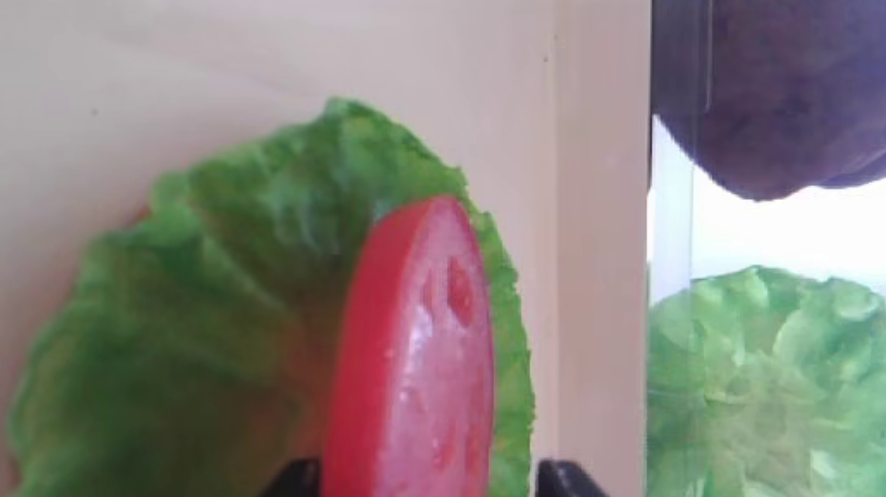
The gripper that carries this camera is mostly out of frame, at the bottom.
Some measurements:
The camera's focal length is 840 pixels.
the lettuce leaf at (812, 432) approach depth from the gripper tips = 135mm.
L/R offset from the jaws to the slice at (412, 413) = Left: 3mm.
Wrist-cam up/down from the gripper's centerline toward the slice at (412, 413) = Up.
the lettuce leaf at (812, 432) left-right relation to gripper = Right.
